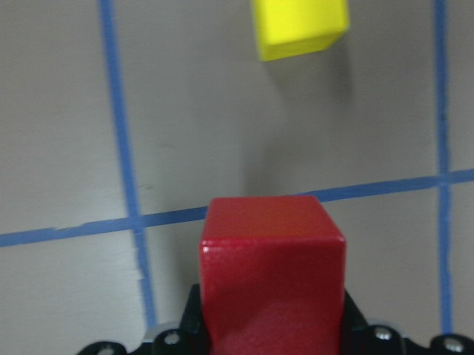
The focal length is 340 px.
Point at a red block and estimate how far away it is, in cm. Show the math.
Position in the image: (272, 253)
Opposite edges: (201, 275), (343, 275)
Span in pixels = 343 - 201 = 142 px
Real span ≈ 4.8 cm
Depth = focal length · real span / span in pixels = 340 · 4.8 / 142 = 11.5 cm
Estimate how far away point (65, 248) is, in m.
0.273
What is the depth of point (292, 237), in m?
0.115
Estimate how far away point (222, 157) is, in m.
0.266
